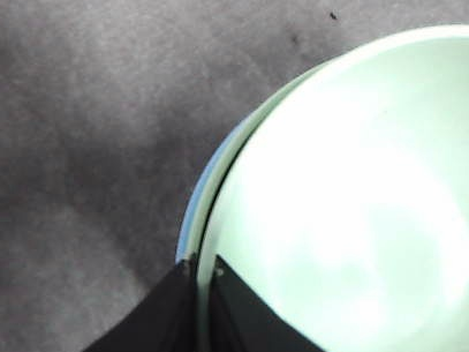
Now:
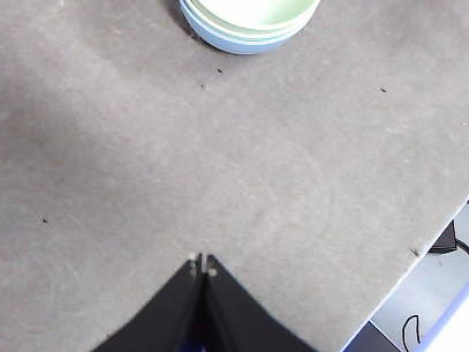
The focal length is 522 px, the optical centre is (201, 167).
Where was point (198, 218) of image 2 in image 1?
hidden
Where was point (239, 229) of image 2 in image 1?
out of view
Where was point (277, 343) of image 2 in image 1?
on the gripper
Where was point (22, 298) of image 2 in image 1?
out of view
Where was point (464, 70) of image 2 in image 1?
out of view
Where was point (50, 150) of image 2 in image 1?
out of view
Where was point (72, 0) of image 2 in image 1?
out of view
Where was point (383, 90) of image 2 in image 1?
out of view
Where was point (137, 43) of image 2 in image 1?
out of view
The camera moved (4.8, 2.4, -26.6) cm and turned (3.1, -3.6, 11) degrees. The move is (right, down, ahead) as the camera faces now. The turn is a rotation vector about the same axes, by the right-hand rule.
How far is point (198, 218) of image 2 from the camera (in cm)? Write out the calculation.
Match in image 1: hidden, so can't triangulate
Depth ≈ 46.8 cm
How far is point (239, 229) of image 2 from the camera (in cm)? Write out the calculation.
Match in image 1: out of view, so can't triangulate
Depth ≈ 46.9 cm
